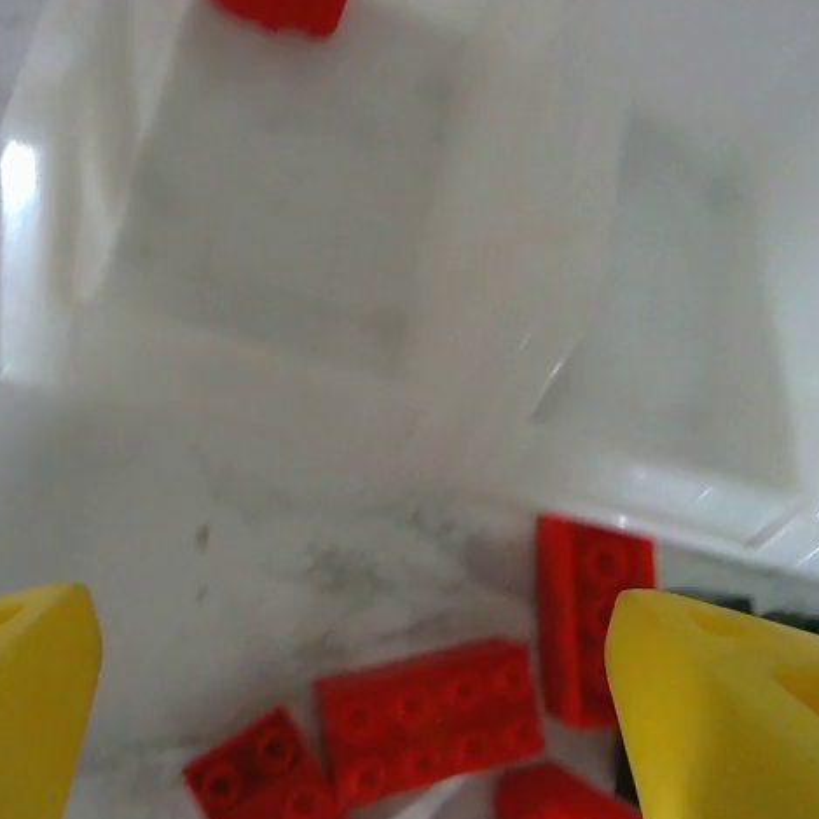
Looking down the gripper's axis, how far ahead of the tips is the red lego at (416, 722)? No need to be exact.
0.05 m
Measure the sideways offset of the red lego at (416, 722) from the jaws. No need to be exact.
0.02 m to the right
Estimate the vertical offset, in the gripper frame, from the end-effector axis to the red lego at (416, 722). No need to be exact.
0.10 m down
